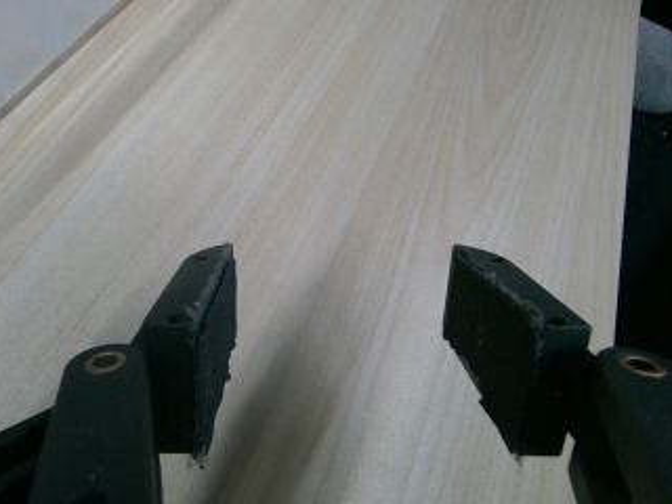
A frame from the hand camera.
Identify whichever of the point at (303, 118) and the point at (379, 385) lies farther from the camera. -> point at (303, 118)
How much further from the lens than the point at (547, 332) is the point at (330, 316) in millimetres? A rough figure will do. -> 76
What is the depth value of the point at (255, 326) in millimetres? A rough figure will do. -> 138
